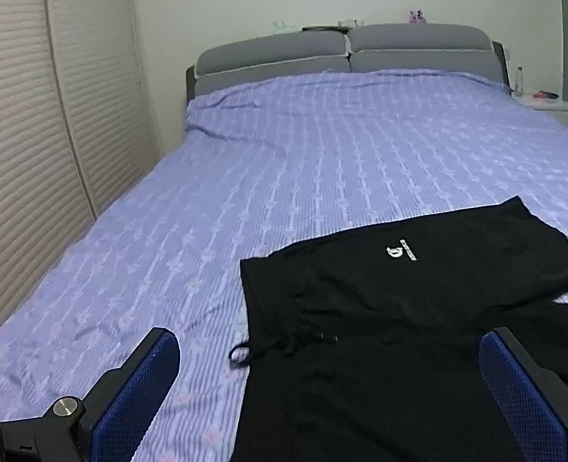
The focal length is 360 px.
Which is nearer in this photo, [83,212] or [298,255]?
[298,255]

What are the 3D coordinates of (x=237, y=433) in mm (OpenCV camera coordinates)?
(-56, 220, 351)

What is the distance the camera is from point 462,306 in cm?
42.6

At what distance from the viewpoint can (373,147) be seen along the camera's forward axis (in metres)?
1.09

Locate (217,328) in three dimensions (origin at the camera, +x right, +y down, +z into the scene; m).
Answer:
(-0.100, 0.143, 0.519)

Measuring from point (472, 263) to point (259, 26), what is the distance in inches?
80.85

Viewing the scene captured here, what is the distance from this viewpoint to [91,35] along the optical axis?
1.60 meters

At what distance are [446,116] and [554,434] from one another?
146.8 cm

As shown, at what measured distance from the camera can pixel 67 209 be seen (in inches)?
56.74

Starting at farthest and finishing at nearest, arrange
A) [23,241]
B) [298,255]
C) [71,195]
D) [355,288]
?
[71,195]
[23,241]
[298,255]
[355,288]

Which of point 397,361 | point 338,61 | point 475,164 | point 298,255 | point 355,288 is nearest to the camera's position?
point 397,361

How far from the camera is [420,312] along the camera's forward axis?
43.9 centimetres

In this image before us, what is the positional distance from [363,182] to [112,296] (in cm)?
62.2

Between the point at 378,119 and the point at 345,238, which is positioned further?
the point at 378,119

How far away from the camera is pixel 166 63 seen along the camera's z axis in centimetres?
213.9

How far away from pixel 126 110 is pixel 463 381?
7.242 feet

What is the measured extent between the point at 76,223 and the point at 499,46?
99.54 inches

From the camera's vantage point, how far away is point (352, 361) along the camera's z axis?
400 millimetres

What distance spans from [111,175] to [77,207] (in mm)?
368

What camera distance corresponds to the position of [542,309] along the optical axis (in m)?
0.37

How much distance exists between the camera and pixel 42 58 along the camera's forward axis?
49.31 inches

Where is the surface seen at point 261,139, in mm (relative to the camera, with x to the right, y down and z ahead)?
(-95, -361, 1414)

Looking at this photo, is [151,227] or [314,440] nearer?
[314,440]
